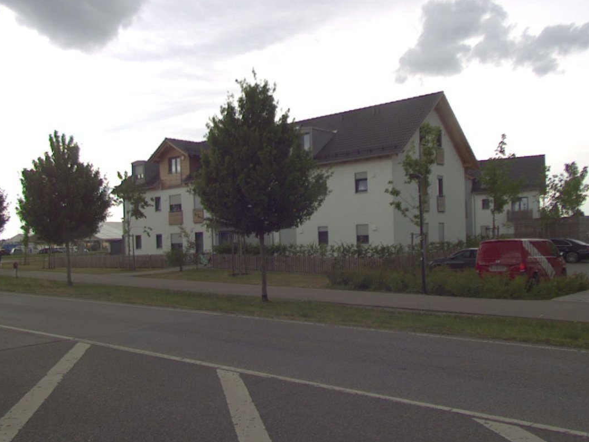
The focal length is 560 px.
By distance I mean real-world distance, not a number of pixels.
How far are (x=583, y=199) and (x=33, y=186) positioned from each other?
4151 centimetres

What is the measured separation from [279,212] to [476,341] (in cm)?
967

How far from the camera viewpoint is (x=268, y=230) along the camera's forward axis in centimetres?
1731

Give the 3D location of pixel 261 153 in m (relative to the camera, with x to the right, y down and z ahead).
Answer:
(-0.97, -1.88, 16.18)

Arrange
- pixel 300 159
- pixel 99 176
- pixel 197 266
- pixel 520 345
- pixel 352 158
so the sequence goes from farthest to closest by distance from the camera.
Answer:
pixel 197 266 > pixel 352 158 > pixel 99 176 > pixel 300 159 > pixel 520 345

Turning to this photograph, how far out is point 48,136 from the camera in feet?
81.2

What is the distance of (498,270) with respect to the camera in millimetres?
20688

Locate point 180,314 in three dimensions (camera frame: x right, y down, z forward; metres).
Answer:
(-2.58, 2.05, 12.40)

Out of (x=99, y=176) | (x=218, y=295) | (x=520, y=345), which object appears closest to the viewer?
(x=520, y=345)

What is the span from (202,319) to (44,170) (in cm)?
1680

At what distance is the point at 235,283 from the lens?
25.8 m

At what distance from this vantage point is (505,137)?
31729 mm

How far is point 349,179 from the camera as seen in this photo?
1284 inches

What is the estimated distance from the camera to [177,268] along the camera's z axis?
3724cm

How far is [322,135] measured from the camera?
1381 inches

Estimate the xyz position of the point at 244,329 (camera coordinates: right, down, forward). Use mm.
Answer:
(-903, 1909, 9976)

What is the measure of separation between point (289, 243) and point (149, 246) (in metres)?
14.2

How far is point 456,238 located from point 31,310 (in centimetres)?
2933

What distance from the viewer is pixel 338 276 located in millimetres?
23112

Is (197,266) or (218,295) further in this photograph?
(197,266)

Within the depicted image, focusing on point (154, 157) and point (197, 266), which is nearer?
point (197, 266)

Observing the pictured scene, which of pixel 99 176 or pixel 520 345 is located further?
pixel 99 176

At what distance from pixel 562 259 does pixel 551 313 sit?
857 centimetres
